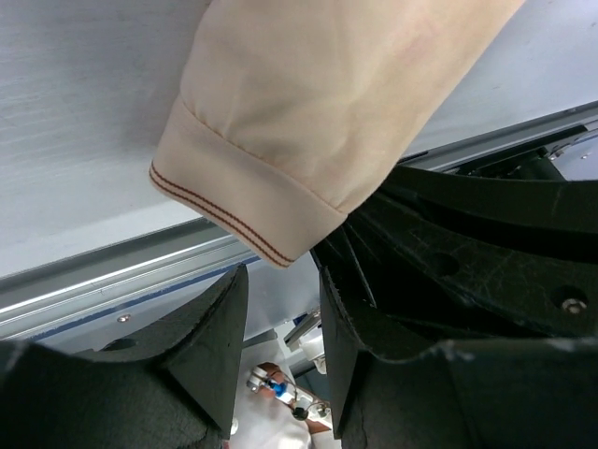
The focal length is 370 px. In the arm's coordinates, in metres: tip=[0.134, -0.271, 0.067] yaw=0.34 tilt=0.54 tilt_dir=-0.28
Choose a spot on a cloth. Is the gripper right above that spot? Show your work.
Cloth: pixel (306, 97)
Going straight down, the gripper lands at: (232, 160)
Gap right in the image ≈ 0.019 m
Gap up in the image ≈ 0.069 m
Image right, in the arm's axes = (cos(yaw), sin(yaw)) = (cos(0.34), sin(0.34)) = (0.943, 0.333)
Image up, in the arm's axes = (-sin(yaw), cos(yaw)) = (-0.333, 0.943)
Move = gap right * image right + gap up * image up = 0.019 * (0.943, 0.333) + 0.069 * (-0.333, 0.943) = (-0.005, 0.071) m
Target = tip + move = (0.134, -0.271) + (-0.005, 0.071) = (0.129, -0.200) m
Length of the move = sqrt((-0.005)^2 + 0.071^2) = 0.071 m
Lined up (within 0.02 m)? 0.071 >= 0.02, so no
